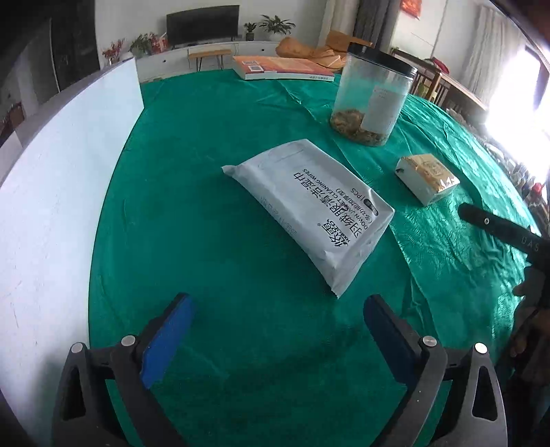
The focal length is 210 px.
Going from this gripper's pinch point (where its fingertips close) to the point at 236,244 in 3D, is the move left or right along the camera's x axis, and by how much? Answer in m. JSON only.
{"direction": "left", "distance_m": 0.028}

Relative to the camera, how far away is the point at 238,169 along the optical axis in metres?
0.149

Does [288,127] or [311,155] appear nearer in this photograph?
[311,155]

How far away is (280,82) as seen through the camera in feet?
1.104

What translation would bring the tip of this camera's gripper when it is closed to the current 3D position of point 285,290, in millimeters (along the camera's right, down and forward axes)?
(5, -3, -3)

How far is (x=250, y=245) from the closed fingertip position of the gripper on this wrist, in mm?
37

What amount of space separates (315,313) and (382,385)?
6.7 centimetres

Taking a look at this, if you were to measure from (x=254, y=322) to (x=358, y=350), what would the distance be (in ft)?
0.215

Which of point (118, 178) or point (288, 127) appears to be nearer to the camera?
point (118, 178)

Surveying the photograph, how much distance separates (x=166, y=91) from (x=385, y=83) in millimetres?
381

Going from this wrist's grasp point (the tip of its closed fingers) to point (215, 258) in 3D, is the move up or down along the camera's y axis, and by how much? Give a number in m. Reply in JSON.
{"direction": "up", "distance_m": 0.021}

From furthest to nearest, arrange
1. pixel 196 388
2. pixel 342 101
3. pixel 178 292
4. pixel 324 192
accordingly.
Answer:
pixel 342 101 → pixel 324 192 → pixel 178 292 → pixel 196 388

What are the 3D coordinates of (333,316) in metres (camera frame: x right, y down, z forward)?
(0.035, 0.048, 0.121)

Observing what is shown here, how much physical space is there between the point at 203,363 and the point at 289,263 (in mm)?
83

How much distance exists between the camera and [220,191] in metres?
0.166

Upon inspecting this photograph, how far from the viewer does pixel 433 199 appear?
17.1cm

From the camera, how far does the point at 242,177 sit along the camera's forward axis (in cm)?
14.6

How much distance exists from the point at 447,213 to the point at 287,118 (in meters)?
0.227

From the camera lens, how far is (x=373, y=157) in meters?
0.217

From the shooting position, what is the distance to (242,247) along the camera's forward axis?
0.462 feet

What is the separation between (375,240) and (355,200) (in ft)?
0.102

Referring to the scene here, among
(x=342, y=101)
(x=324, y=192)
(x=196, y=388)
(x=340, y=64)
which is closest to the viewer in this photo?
(x=196, y=388)

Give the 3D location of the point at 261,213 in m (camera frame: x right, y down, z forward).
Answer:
(-0.012, -0.018, 0.157)

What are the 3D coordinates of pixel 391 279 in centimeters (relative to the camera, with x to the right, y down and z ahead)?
(8.3, 3.1, 13.7)

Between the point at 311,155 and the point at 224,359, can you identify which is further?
the point at 311,155

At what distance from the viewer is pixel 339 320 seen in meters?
0.120

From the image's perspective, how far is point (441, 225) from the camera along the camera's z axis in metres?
0.172
